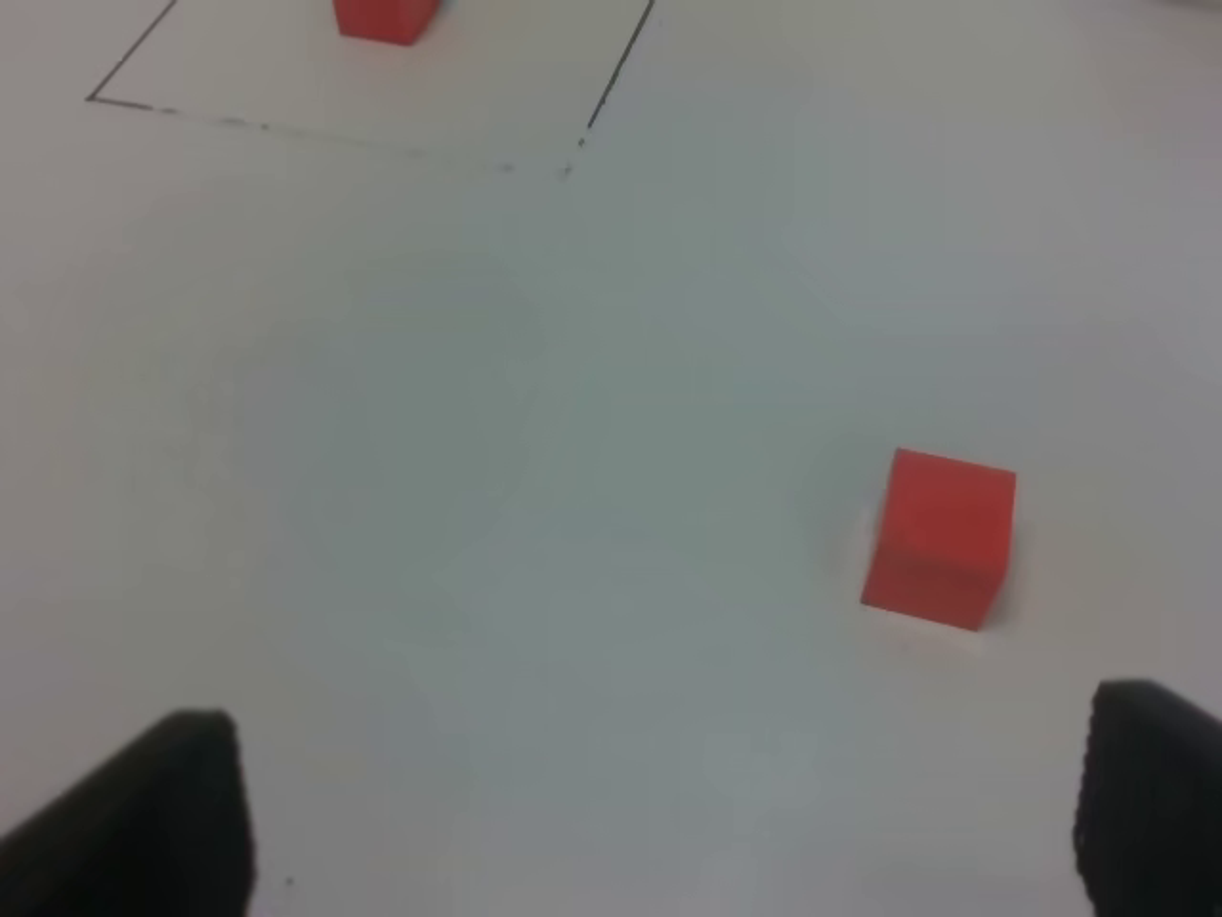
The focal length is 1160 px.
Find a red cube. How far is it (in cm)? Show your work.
Location: (940, 562)
Edge pixels: (925, 617), (962, 463)
Size in pixels = √((962 − 925)² + (617 − 463)²) = 158 px
Real size ≈ 5.3 cm
Distance from the camera = focal length × real size / size in pixels = 1160 × 5.3 / 158 = 38.9 cm
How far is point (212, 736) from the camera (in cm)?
11.1
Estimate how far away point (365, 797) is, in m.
0.36
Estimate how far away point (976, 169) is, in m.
0.55
